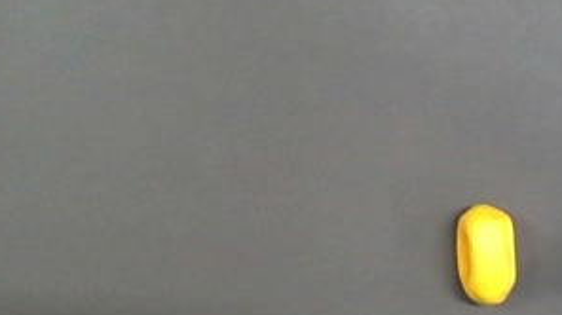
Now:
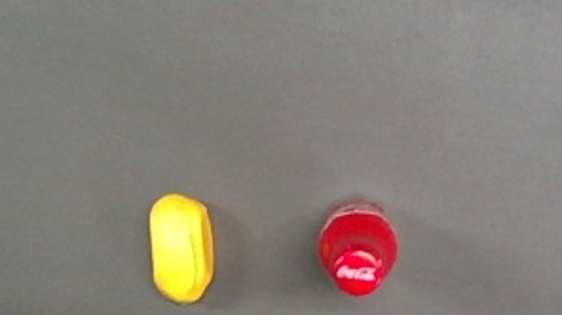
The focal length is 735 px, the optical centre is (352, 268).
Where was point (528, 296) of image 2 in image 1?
out of view
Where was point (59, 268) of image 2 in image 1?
[364, 280]
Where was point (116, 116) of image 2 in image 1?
[419, 135]
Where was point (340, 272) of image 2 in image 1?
out of view
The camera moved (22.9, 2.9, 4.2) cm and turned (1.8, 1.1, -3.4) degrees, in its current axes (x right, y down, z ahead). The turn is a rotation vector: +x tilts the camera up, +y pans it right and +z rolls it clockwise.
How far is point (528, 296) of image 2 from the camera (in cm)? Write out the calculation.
Match in image 1: out of view, so can't triangulate
Depth by eye ≈ 58.8 cm
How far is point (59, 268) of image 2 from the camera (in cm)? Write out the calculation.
Match in image 1: (364, 280)
Lens distortion: small
Corrected for the turn = (364, 280) rotated by (-1.8, -1.1, 3.4) degrees = (348, 303)
Shift in x = 348 - 59 = 289 px
Pixels from centre = 348 - 352 = -4 px
Depth = (focal length · move right - pixels from centre · move ahead) / shift = (735 · 22.9 - (-4) · 4.2) / 289 = (16831.5 - (-16.8)) / 289 = 16848.3 / 289 = 58.3 cm
